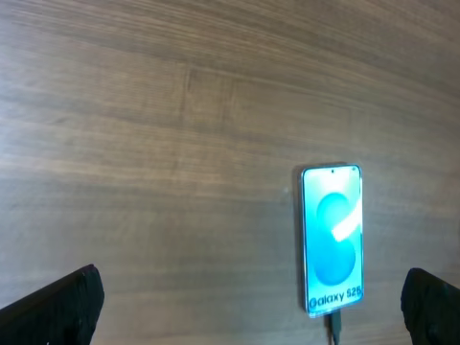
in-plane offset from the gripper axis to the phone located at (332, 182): right: 2.9 in, down: 2.8 in
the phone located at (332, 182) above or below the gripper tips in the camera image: above
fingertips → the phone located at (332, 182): 8.8 in
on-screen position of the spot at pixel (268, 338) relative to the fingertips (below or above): below
